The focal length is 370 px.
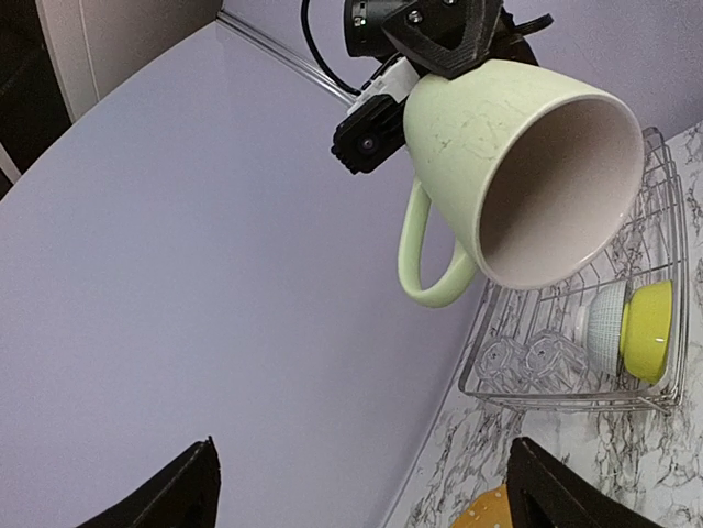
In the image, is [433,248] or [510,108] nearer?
[510,108]

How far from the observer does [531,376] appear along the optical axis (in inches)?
15.19

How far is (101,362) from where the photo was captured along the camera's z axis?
0.498 metres

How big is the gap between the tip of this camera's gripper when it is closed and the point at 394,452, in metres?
0.634

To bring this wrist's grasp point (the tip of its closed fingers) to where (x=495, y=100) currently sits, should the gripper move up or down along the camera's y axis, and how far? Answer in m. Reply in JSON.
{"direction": "up", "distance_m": 0.109}

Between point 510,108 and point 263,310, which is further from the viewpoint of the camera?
point 263,310

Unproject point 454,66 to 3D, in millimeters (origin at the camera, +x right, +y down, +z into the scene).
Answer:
(38, -82, 130)

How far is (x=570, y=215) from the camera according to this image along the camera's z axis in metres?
0.144

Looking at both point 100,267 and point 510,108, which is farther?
point 100,267

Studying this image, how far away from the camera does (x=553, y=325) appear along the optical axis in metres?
0.550

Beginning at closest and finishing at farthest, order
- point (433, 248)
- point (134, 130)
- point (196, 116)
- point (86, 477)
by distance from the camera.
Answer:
point (86, 477) → point (134, 130) → point (196, 116) → point (433, 248)

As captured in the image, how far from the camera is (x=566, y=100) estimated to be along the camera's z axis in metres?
0.092

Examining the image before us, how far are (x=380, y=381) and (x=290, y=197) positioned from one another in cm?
39.8

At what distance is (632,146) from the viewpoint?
4.31 inches

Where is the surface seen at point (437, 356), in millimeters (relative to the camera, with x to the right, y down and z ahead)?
(165, 177, 747)

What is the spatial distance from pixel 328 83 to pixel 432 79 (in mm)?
779

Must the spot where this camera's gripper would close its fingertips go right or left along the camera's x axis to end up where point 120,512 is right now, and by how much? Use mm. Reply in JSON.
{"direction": "left", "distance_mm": 50}

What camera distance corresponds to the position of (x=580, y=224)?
0.140 metres

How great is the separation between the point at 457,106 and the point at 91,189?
2.277 ft

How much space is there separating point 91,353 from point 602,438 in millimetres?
748

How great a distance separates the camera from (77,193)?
1.785 ft

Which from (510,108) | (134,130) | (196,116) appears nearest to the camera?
(510,108)

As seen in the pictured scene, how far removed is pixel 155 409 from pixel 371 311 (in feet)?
1.430

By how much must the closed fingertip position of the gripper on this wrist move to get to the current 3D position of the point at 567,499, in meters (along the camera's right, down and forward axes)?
(0.043, -0.006, -0.034)

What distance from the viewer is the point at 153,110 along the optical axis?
2.120 feet

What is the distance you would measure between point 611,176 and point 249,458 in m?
0.622

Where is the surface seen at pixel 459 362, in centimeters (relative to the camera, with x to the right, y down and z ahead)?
(20.9, 18.7, 73.2)
